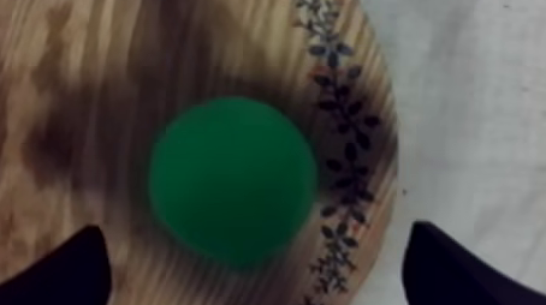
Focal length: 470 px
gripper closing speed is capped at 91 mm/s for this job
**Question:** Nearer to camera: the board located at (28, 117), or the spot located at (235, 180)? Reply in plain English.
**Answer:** That's the spot located at (235, 180).

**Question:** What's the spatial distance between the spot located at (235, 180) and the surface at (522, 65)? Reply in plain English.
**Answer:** Close to 0.156 m.

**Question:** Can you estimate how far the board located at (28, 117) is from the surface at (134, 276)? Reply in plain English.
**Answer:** approx 0.096 m

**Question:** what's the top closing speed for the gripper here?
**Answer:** 91 mm/s

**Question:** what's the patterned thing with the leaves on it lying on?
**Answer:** it's lying on a pale, whitish surface that looks like cloth.

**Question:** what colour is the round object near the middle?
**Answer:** green

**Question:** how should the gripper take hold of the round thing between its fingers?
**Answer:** close gently from both sides

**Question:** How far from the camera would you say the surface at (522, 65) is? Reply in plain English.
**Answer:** Close to 0.209 m.

